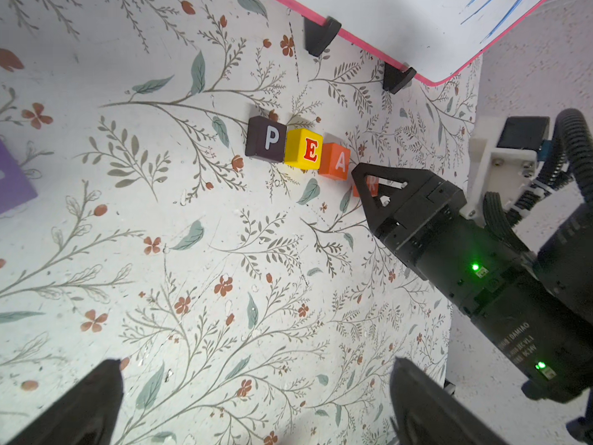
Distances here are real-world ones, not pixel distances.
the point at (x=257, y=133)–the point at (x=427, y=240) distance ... 15.8 centimetres
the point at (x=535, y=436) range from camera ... 63.2 centimetres
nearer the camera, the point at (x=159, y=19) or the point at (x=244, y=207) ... The point at (x=159, y=19)
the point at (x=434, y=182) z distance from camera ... 24.2 centimetres
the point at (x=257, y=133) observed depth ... 22.2 centimetres
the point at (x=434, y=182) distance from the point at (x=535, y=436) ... 67.8 centimetres
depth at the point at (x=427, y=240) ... 24.2 centimetres
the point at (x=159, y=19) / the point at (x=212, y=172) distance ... 9.9 centimetres
